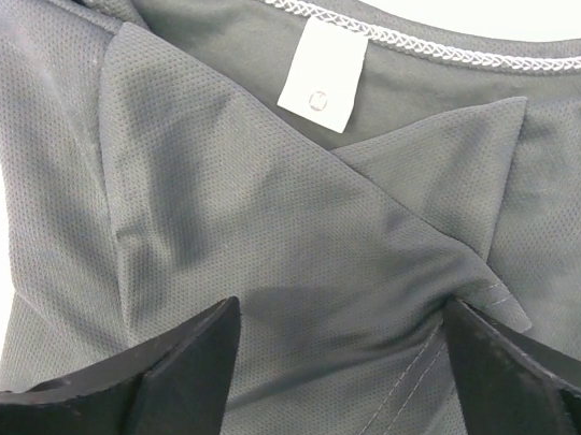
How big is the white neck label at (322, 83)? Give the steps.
Real size ≈ 3.1 cm
Opposite edges: (309, 119), (343, 28)
Apparent size = √((343 - 309)² + (119 - 28)²) = 97 px
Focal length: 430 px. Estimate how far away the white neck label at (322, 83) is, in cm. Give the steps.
Depth = focal length · real size / apparent size = 430 · 3.1 / 97 = 13.7 cm
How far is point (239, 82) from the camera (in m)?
0.142
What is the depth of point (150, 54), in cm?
13.5
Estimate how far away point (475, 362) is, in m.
0.116
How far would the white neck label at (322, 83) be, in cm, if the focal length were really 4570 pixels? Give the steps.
Depth = focal length · real size / apparent size = 4570 · 3.1 / 97 = 146.1 cm
